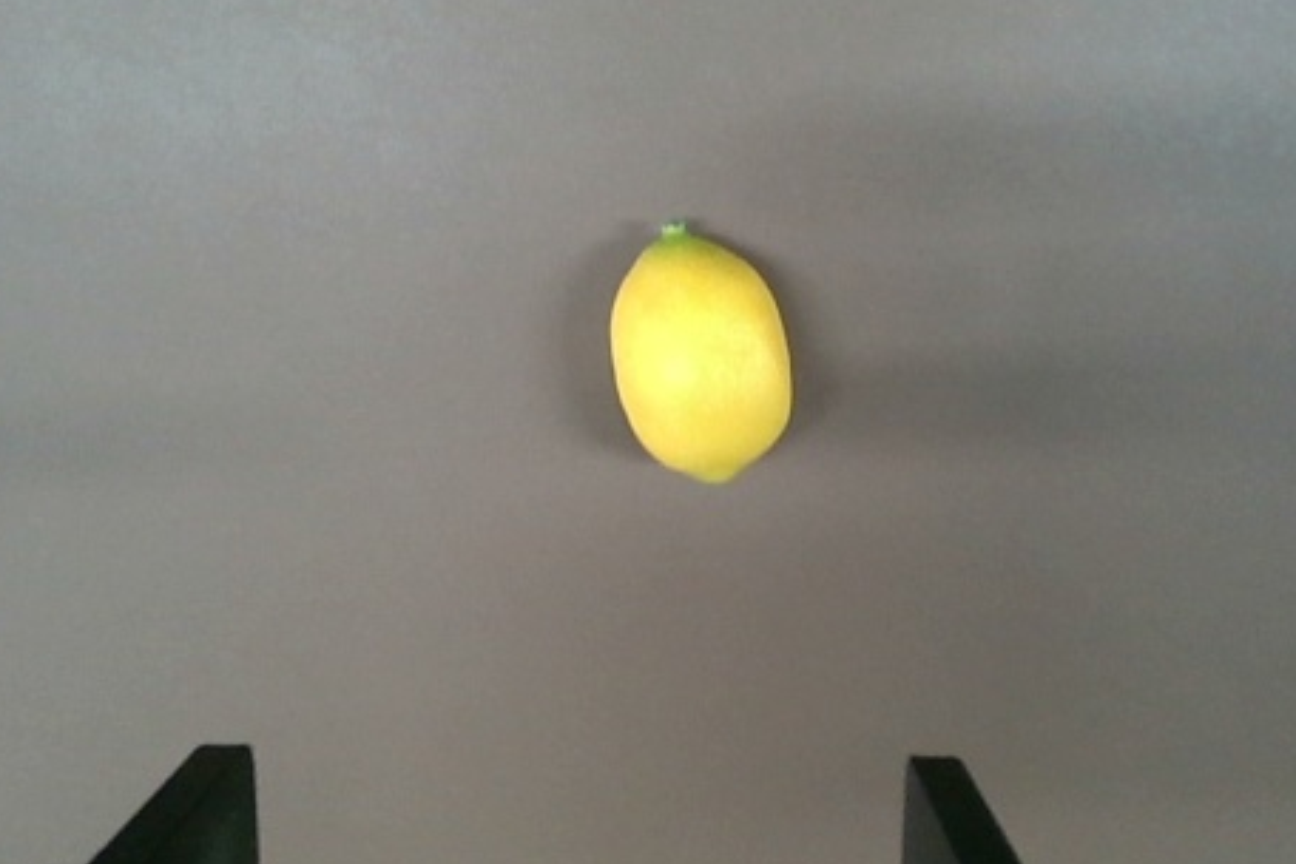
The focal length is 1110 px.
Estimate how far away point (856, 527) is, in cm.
45.0
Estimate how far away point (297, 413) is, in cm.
43.4
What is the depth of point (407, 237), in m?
0.417
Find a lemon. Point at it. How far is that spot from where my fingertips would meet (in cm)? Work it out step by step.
Where the fingertips would meet: at (582, 809), depth ≈ 16.4 cm
Lemon: at (703, 353), depth ≈ 37.2 cm
Ahead = object depth - fingertip depth = 37.2 - 16.4 = 20.8 cm
Right of the fingertips ≈ 2.8 cm
Down from the fingertips ≈ -7.5 cm
Distance = sqrt(ahead^2 + right^2 + down^2) = sqrt(20.8^2 + 2.8^2 + (-7.5)^2) = 22.3 cm
